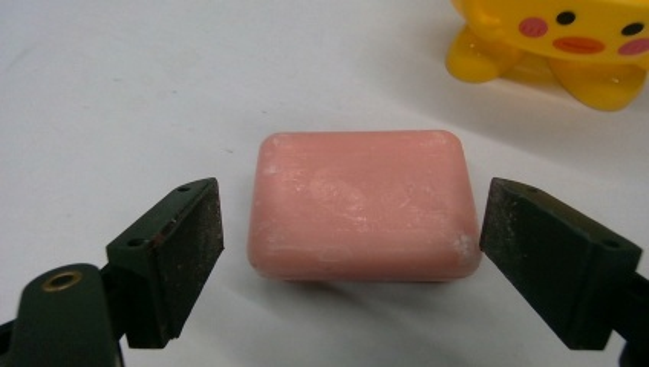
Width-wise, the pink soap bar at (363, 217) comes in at 5.2cm.
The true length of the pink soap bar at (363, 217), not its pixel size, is 7.5cm.
